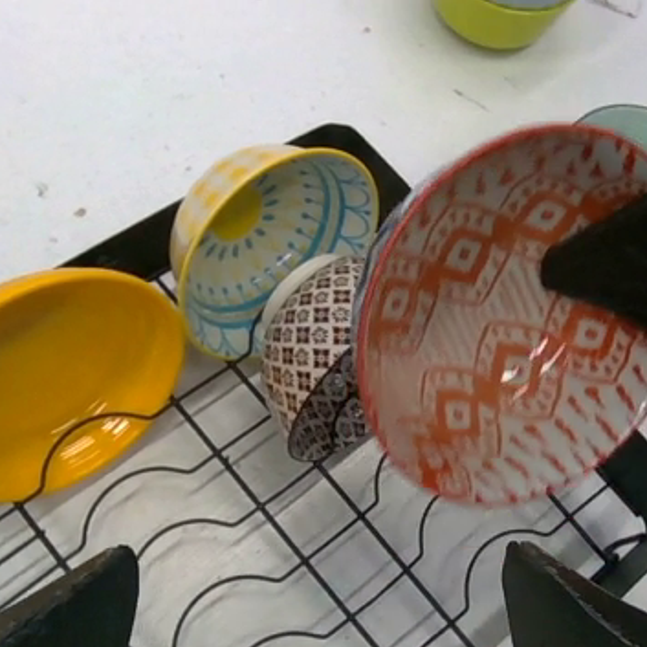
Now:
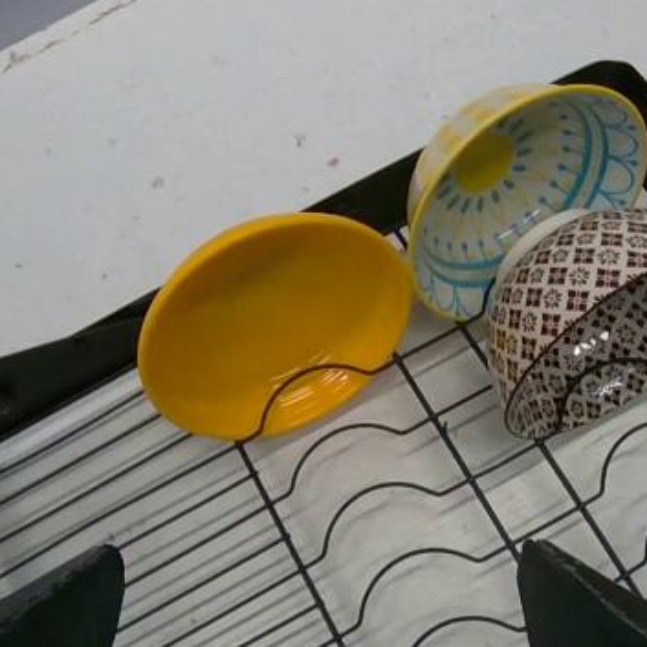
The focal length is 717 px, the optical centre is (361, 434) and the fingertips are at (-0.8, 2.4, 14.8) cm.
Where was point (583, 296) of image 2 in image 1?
[346, 331]
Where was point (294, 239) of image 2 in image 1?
[62, 295]
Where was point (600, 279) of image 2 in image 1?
[359, 316]
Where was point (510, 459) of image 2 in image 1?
[293, 482]
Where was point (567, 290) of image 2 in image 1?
[332, 327]
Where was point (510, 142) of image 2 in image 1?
[258, 194]
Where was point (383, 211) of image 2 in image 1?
[142, 260]
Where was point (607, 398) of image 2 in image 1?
[369, 418]
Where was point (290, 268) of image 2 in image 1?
[59, 323]
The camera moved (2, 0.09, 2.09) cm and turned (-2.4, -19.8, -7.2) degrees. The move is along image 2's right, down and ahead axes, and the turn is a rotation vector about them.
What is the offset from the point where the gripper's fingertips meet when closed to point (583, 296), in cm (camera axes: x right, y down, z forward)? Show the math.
In image 1: (346, 331)
Lens distortion: small
Corrected for the turn = (346, 331) rotated by (2.4, 19.8, 7.2) degrees = (619, 308)
Disparity in x = 619 - 583 = 36 px
Pixels from centre = 619 - 361 = 258 px
Depth = (focal length · move right - pixels from centre · move ahead) / disparity = (717 · 2 - 258 · 2.09) / 36 = (1434 - 539.22) / 36 = 894.78 / 36 = 24.9 cm
Right of the camera = (x - centre x) · depth / focal length = (583 - 361) · 24.9 / 717 = 7.7 cm
Down from the camera = (y - centre y) · depth / focal length = (296 - 434) · 24.9 / 717 = -4.8 cm
From the fingertips = (right, down, depth) - fingertips = (7.7, -4.8, 24.9) - (-0.8, 2.4, 14.8) = (8.5, -7.2, 10.1) cm
Would the fingertips close on that exact spot? no
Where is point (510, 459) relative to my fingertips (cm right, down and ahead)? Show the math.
In image 1: (293, 482)
Lens distortion: small
Corrected for the turn = (293, 482) rotated by (2.4, 19.8, 7.2) degrees = (540, 459)
Disparity in x = 540 - 510 = 30 px
Pixels from centre = 540 - 361 = 179 px
Depth = (focal length · move right - pixels from centre · move ahead) / disparity = (717 · 2 - 179 · 2.09) / 30 = (1434 - 374.11) / 30 = 1059.89 / 30 = 35.3 cm
Right of the camera = (x - centre x) · depth / focal length = (510 - 361) · 35.3 / 717 = 7.3 cm
Down from the camera = (y - centre y) · depth / focal length = (459 - 434) · 35.3 / 717 = 1.2 cm
From the fingertips = (right, down, depth) - fingertips = (7.3, 1.2, 35.3) - (-0.8, 2.4, 14.8) = (8.1, -1.2, 20.5) cm
Would the fingertips close on that exact spot? no
